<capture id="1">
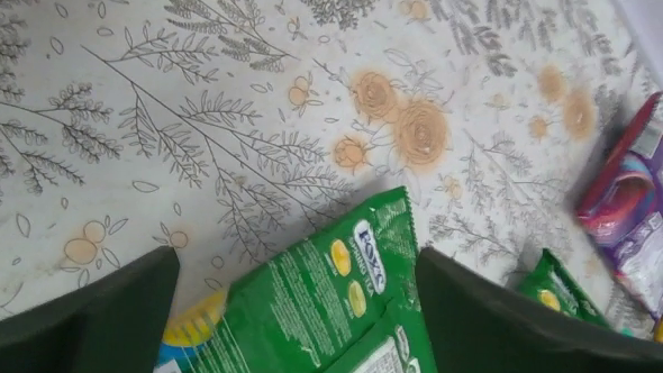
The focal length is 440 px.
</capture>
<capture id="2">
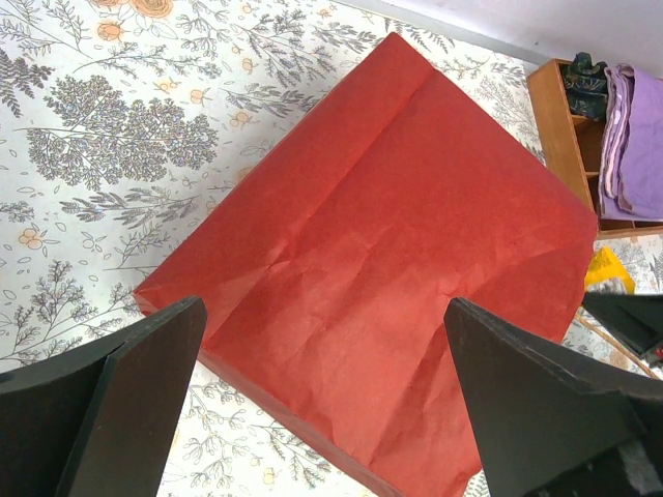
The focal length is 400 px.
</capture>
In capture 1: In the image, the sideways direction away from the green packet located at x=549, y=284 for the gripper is left.
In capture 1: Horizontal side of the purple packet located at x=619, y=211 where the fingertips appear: left
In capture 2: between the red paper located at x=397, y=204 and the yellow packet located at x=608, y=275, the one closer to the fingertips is the red paper.
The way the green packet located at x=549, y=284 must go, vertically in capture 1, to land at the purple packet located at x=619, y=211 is up.
